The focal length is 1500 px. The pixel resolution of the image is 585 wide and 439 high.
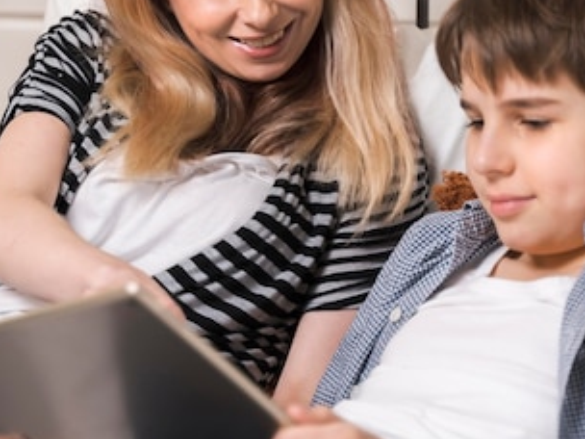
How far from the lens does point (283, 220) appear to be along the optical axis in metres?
1.39

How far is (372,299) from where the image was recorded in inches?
51.4

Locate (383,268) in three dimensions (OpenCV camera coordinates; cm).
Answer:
(8, 4, 133)

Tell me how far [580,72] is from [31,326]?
45cm

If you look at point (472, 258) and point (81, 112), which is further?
point (81, 112)

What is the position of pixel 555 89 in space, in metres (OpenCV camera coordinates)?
(0.19, -0.09, 1.09)

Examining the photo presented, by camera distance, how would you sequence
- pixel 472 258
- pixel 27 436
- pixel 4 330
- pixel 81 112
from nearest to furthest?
pixel 4 330 < pixel 27 436 < pixel 472 258 < pixel 81 112

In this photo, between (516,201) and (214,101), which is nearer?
(516,201)

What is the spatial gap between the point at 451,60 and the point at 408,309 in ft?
0.69

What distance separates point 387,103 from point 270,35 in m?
0.13

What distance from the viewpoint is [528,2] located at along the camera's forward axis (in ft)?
3.65

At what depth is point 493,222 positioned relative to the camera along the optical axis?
1.23 meters

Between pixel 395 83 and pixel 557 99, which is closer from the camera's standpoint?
pixel 557 99

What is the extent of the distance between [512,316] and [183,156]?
0.42 meters

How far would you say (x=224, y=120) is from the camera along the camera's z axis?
4.85 ft

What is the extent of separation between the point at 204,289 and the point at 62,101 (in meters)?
0.26

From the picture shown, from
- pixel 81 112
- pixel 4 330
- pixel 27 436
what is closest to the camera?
pixel 4 330

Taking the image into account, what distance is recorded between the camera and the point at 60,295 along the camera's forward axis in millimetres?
1347

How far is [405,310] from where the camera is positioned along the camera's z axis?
126 cm

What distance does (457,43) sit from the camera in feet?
3.83

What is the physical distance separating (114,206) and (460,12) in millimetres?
433

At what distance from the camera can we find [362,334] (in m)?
1.29

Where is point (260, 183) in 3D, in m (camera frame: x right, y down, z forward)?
(-0.03, -0.03, 1.41)
